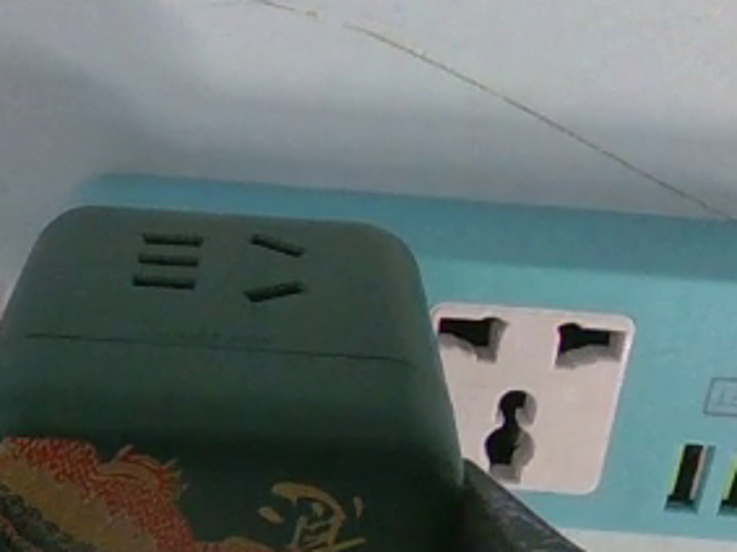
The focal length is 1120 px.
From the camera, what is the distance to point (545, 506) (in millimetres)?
199

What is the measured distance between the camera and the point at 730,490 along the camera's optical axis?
0.659 feet

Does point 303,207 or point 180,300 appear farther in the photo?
point 303,207

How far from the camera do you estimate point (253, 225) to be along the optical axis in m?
0.156

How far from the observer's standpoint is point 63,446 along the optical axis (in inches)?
4.48

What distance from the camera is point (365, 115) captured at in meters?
0.201

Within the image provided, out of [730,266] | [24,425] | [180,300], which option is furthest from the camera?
[730,266]

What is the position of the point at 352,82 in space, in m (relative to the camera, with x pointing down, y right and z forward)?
(-0.033, -0.004, 0.198)

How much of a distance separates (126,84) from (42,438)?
0.096 m

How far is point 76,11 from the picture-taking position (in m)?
0.190

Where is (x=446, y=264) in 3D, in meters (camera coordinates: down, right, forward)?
(-0.002, 0.012, 0.182)

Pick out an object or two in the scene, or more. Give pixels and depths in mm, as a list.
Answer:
- green cube socket [212,368]: 123 mm

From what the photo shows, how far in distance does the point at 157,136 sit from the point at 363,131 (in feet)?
0.120

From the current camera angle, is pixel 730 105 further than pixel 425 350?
Yes

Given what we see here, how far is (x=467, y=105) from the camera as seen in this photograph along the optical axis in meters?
0.201

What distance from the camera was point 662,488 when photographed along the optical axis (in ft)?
0.649

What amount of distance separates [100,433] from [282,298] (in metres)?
0.033

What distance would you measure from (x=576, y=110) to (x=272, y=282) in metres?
0.083
